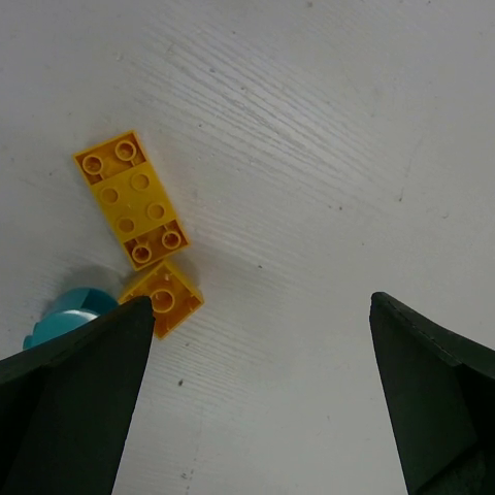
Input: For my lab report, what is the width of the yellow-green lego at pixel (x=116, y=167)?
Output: 3.1 centimetres.
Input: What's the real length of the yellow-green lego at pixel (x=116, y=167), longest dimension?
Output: 6.2 centimetres.
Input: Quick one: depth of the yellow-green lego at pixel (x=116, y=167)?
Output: 19.6 centimetres.
